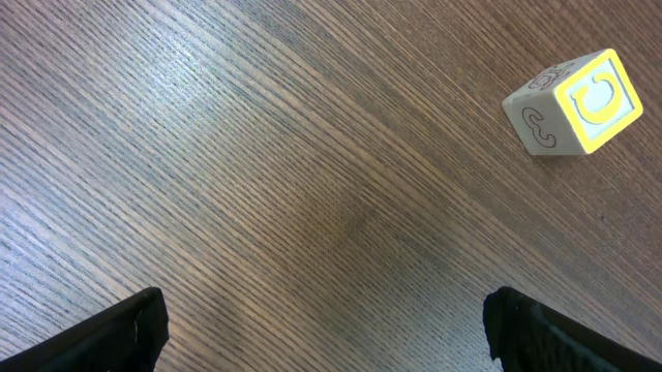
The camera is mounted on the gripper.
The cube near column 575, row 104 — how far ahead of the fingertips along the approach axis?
Estimated 55mm.
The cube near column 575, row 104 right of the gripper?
yes
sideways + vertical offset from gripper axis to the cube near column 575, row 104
It's 92mm right and 45mm up in the gripper's frame.
